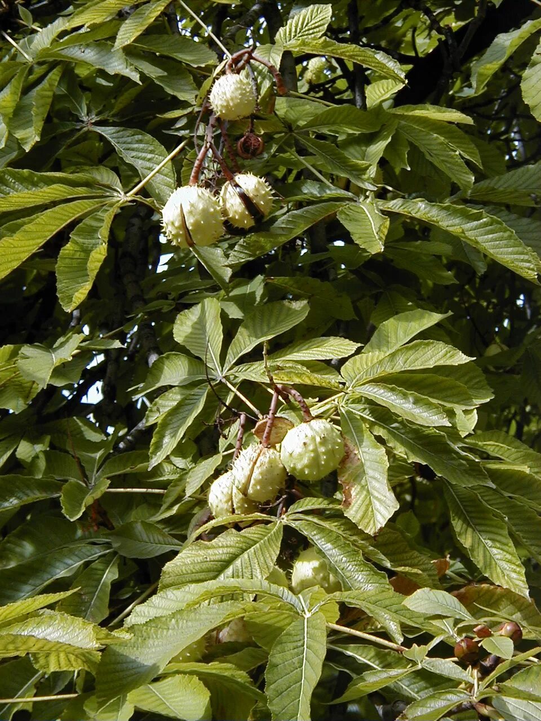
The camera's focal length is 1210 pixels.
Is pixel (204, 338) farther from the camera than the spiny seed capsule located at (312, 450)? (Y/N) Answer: Y
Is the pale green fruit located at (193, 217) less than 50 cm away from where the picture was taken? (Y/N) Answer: N
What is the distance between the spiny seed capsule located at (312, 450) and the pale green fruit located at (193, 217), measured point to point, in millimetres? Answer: 247 mm
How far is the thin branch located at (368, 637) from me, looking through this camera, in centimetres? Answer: 95.5 cm
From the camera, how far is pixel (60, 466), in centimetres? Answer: 125.5 cm
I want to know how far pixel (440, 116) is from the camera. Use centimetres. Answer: 122.4 cm
